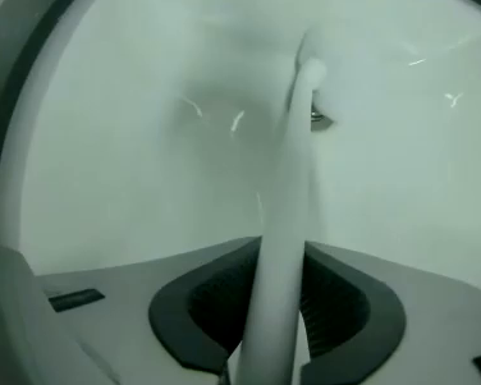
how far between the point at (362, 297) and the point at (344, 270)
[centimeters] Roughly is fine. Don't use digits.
two centimetres
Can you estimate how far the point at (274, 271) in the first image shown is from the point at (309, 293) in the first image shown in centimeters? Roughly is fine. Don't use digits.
two centimetres
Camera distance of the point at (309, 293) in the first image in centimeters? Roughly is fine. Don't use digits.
nine centimetres
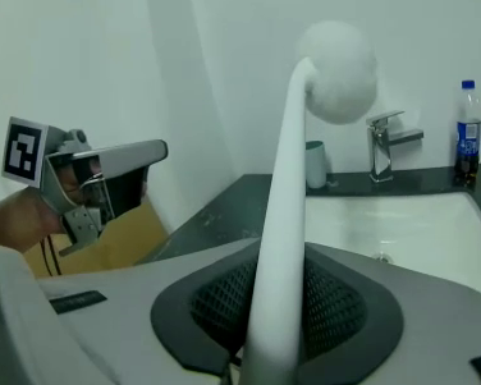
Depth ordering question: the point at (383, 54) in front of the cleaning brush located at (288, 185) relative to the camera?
no
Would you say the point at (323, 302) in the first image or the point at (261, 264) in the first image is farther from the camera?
the point at (261, 264) in the first image
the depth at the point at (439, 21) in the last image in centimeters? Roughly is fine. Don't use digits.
twenty-one centimetres
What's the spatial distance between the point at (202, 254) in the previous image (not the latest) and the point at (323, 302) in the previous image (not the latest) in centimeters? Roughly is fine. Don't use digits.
six centimetres
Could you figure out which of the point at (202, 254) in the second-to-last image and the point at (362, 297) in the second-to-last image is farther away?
the point at (202, 254) in the second-to-last image
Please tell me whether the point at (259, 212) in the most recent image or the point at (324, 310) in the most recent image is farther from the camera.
the point at (259, 212) in the most recent image
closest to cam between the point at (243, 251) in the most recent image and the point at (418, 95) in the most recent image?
the point at (243, 251) in the most recent image
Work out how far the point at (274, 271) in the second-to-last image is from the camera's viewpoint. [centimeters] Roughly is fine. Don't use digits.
ten centimetres
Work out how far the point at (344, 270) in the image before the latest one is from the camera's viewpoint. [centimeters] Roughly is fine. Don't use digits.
seven centimetres
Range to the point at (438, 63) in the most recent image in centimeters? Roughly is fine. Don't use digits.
twenty-eight centimetres
